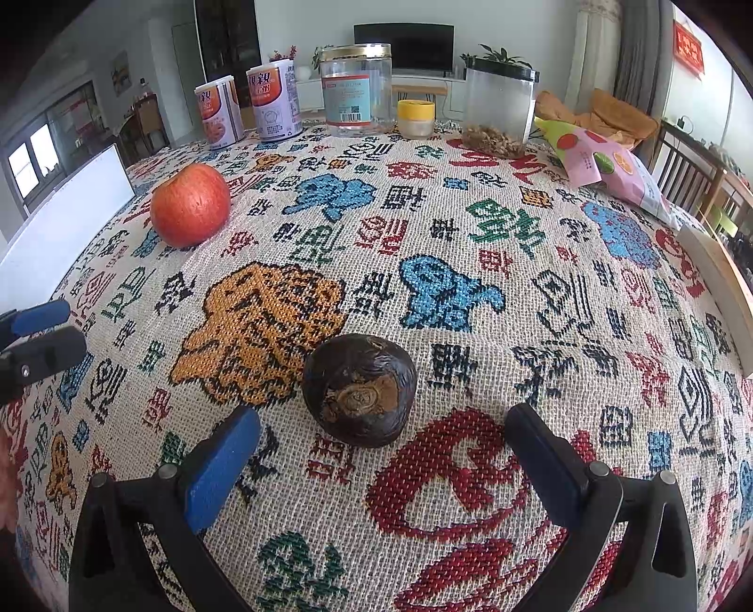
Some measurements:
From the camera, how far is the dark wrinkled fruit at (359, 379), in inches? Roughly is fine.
About 4 in from the camera.
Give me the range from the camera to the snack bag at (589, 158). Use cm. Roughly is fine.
Roughly 20 cm from the viewpoint.
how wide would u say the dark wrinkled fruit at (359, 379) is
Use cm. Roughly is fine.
The dark wrinkled fruit at (359, 379): about 4 cm.
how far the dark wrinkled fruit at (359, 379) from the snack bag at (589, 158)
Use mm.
Somewhere around 310 mm.
